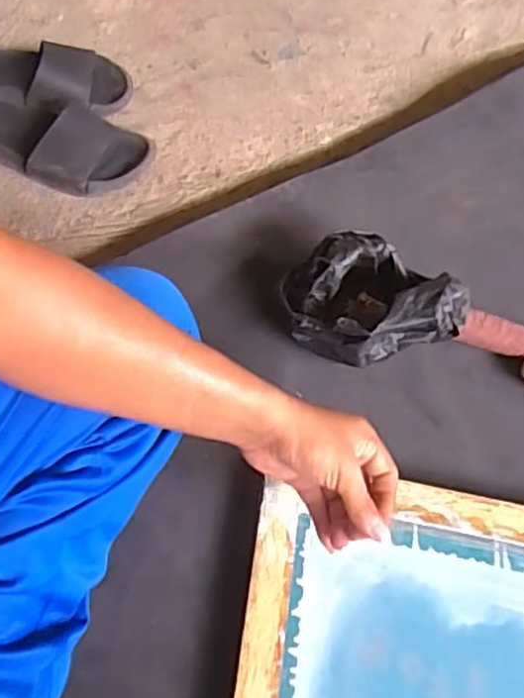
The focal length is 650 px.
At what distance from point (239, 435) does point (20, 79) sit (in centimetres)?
60.9

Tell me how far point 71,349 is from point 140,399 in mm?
64

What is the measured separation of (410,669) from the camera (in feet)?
2.015

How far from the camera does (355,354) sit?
674 millimetres

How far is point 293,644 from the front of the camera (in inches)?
24.19

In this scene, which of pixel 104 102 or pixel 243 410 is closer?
pixel 243 410

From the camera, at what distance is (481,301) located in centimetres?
78.1

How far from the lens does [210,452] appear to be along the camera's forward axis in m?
0.676

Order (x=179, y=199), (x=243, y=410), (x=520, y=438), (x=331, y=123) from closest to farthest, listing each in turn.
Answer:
(x=243, y=410)
(x=520, y=438)
(x=179, y=199)
(x=331, y=123)

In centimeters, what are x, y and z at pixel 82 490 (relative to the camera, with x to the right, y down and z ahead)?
(-14.2, 10.7, 52.9)

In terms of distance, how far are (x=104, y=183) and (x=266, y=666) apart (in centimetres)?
55.4

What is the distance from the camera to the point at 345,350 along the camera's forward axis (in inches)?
26.40

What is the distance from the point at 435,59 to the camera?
997 millimetres

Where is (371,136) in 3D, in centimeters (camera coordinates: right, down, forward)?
(15.6, -30.5, 90.6)

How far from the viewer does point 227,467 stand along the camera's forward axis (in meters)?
0.678

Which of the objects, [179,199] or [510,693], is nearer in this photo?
[510,693]

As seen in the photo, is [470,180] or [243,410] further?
[470,180]

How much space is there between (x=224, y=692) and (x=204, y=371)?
286 mm

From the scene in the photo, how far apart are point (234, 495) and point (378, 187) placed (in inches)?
16.62

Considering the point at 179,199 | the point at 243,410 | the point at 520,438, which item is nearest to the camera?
the point at 243,410

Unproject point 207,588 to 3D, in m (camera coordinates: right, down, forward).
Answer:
(-0.052, 0.209, 0.631)

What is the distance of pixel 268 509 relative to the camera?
62.8cm

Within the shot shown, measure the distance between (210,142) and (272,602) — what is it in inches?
22.91
